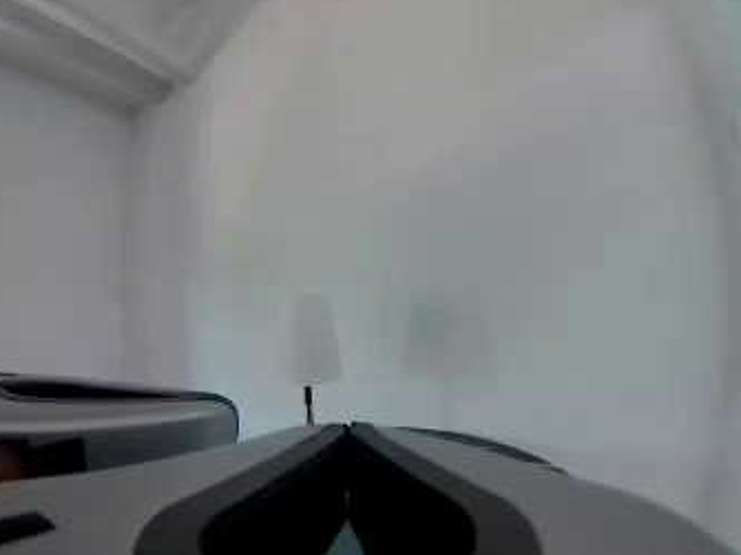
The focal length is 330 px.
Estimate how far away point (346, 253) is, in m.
0.95
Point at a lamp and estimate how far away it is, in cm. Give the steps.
Pixel: (315, 357)
Edge pixels: (286, 362), (339, 354)
Size in the image = √((339 − 286)² + (362 − 354)²) = 54 px
Real size ≈ 10.6 cm
Depth = focal length × real size ÷ size in the image = 330 × 10.6 ÷ 54 = 64.8 cm
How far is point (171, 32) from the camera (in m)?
1.41
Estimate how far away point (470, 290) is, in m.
0.81
